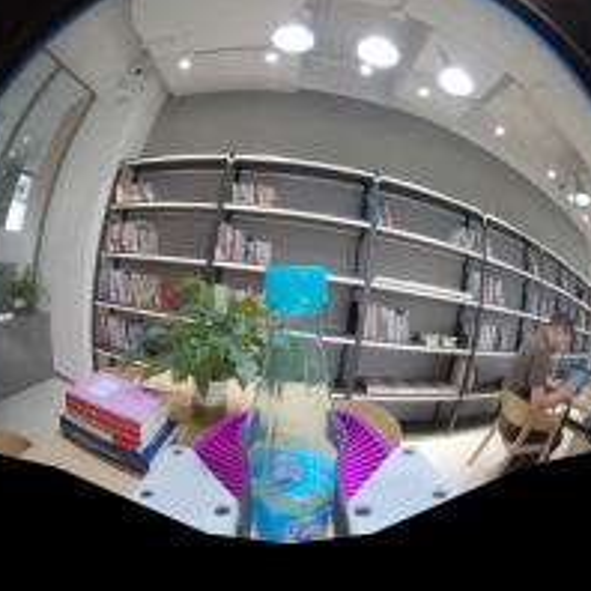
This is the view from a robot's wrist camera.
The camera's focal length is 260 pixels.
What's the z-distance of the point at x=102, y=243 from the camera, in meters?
Around 1.719 m.

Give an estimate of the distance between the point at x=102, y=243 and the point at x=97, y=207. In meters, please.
Around 0.322 m.

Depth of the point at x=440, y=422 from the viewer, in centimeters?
Around 209.8 cm.

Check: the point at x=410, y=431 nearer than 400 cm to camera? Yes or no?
Yes.

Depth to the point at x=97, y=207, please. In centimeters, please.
Around 159.5 cm.

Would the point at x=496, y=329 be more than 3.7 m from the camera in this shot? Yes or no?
No.

